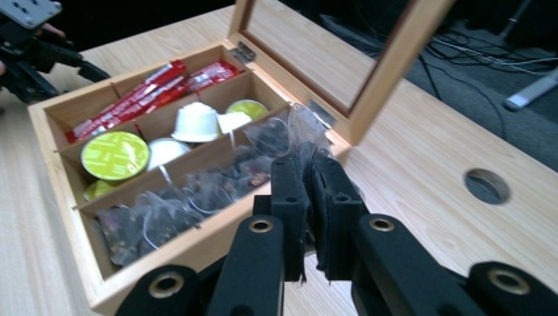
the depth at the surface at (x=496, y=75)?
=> In camera coordinates, the surface at (x=496, y=75) has a depth of 152.7 cm.
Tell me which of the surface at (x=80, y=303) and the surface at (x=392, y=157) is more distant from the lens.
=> Of the surface at (x=80, y=303) and the surface at (x=392, y=157), the more remote from the camera is the surface at (x=392, y=157).
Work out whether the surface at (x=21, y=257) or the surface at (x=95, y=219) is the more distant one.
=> Of the surface at (x=21, y=257) and the surface at (x=95, y=219), the one with the larger depth is the surface at (x=21, y=257).
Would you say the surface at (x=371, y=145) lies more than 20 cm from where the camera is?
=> Yes
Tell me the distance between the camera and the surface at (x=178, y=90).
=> The range from the camera to the surface at (x=178, y=90) is 30.6 cm.
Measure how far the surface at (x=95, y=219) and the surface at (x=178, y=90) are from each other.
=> The segment joining the surface at (x=95, y=219) and the surface at (x=178, y=90) has a length of 14.9 cm.
